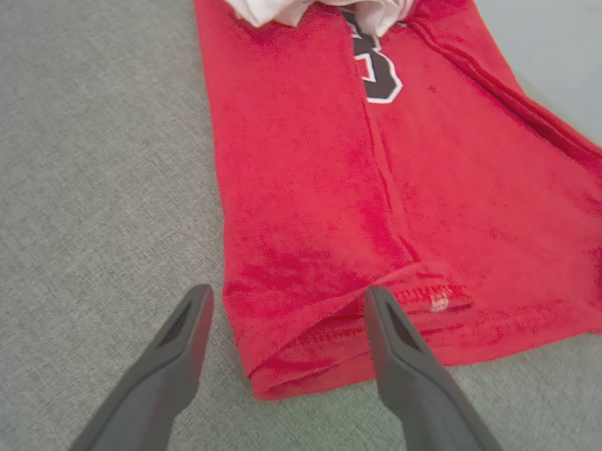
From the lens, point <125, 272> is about 0.150 m away.
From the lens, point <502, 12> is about 0.465 m away.
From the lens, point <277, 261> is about 0.155 m away.
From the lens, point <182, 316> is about 0.092 m away.
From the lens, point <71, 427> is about 0.124 m away.
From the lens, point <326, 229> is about 0.164 m away.
